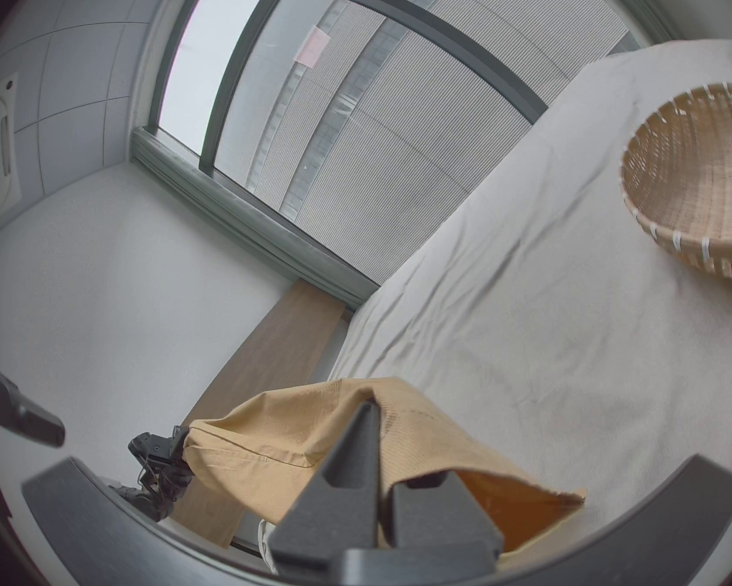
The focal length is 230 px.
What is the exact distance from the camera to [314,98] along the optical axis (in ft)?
3.335

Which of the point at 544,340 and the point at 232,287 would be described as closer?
the point at 544,340

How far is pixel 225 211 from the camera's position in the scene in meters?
1.370

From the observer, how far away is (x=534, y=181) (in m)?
0.480

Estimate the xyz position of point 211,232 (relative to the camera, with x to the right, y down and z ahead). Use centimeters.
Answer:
(-113.0, -42.7, 143.3)

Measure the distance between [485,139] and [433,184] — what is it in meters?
0.378

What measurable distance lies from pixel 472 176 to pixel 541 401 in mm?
1203

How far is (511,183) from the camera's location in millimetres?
614

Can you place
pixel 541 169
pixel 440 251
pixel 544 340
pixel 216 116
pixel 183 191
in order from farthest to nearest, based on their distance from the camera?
pixel 183 191 > pixel 216 116 > pixel 440 251 > pixel 541 169 > pixel 544 340

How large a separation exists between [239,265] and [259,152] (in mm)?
778

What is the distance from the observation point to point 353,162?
1.199 metres

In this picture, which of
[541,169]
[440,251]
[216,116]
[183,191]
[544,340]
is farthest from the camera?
[183,191]

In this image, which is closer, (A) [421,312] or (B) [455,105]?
(A) [421,312]

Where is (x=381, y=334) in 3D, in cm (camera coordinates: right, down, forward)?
(6.0, 16.4, 89.0)

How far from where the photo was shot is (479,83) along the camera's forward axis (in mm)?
769

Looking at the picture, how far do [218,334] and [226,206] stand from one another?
2.800 feet

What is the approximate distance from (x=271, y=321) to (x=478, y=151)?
149.2cm

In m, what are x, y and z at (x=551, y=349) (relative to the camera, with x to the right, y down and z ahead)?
(0.247, 0.079, 0.241)

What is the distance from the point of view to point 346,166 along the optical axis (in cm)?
122.3

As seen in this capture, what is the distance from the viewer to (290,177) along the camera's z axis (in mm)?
1352

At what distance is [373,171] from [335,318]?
0.957 meters

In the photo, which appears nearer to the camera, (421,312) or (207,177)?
(421,312)

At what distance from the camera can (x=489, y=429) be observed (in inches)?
10.31
